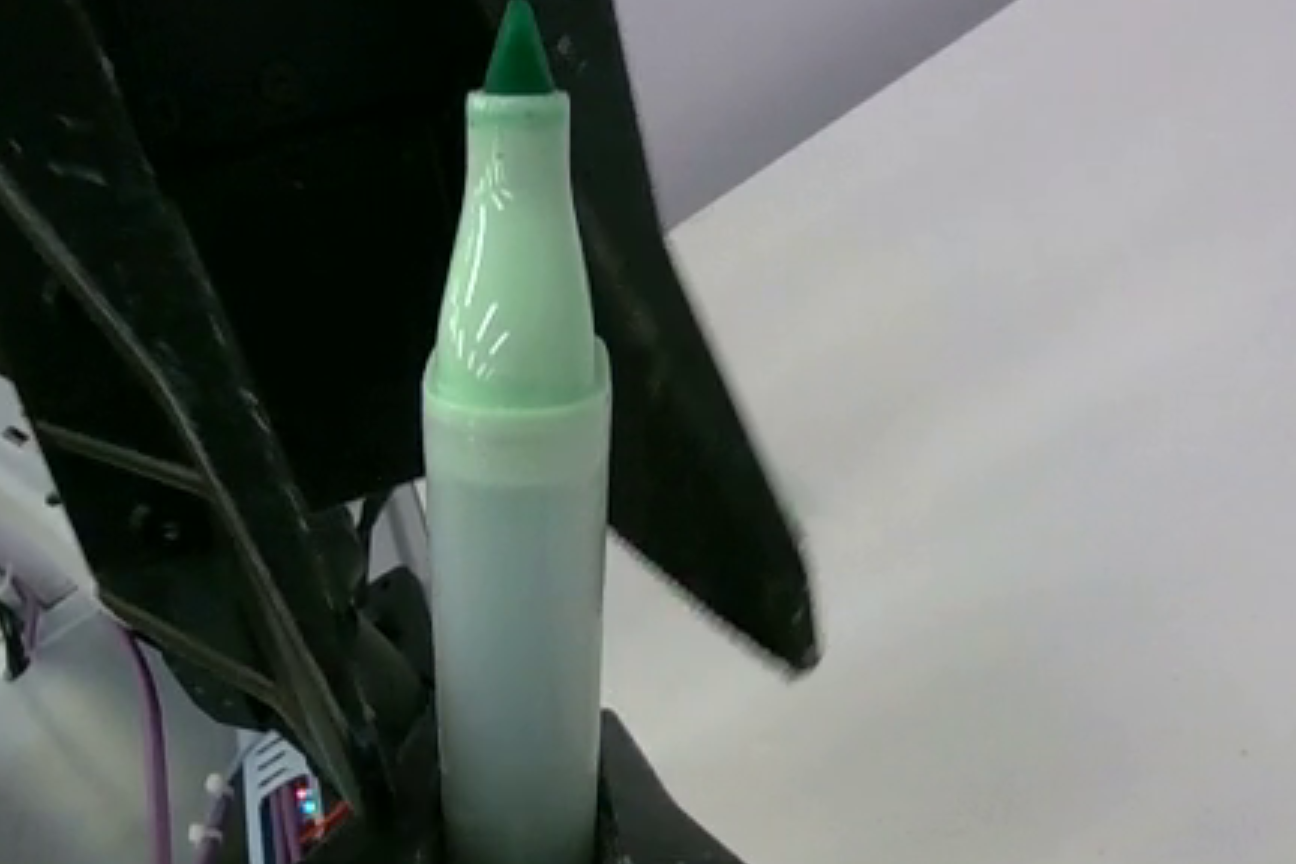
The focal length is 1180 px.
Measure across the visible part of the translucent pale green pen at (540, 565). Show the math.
Real span: about 1.3 cm
Endpoints: (433, 565), (601, 565)
Span in the image = 601 - 433 = 168 px
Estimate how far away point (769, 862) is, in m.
0.401
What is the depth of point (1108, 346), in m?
0.468
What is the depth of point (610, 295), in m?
0.114
